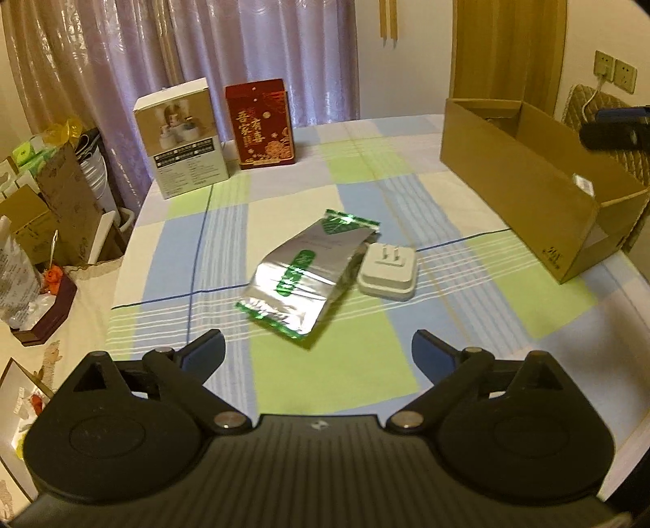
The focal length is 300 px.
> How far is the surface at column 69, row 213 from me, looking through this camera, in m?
0.825 m
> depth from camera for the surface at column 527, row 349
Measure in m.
0.254 m
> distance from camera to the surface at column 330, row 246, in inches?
13.1 in
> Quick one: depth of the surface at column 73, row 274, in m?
0.779 m
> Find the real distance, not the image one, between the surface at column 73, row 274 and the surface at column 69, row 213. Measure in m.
0.240 m
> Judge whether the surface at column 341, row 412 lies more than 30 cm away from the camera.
Nope
